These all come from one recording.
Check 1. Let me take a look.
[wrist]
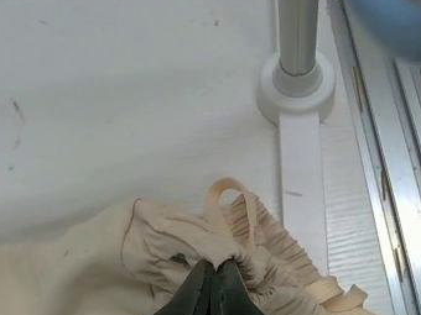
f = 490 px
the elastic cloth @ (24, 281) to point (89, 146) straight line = 0.125 m.
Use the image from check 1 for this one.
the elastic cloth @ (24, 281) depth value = 0.296 m.
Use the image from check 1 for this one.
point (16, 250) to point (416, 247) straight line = 0.275 m.
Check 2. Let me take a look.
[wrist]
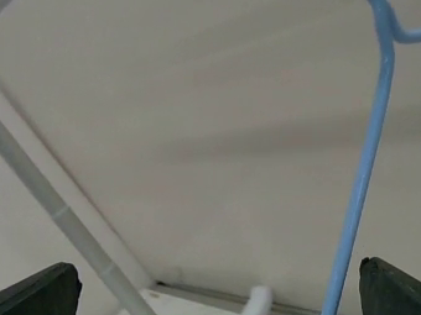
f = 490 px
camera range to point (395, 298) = 0.112 m.
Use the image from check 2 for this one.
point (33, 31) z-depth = 0.694 m.
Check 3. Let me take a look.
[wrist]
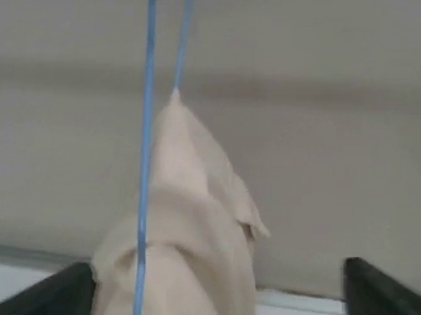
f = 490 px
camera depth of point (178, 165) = 0.344 m.
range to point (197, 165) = 0.354 m.
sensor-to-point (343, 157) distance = 0.537 m.
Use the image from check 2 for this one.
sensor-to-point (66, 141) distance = 0.848 m.
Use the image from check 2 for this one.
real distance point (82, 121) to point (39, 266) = 0.294 m.
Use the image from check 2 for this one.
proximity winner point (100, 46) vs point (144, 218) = Point (100, 46).
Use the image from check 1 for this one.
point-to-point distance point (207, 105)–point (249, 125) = 0.038 m.
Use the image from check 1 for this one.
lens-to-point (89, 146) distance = 0.387 m.
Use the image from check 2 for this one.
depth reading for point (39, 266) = 0.877 m.
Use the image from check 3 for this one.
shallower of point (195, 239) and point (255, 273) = Point (195, 239).
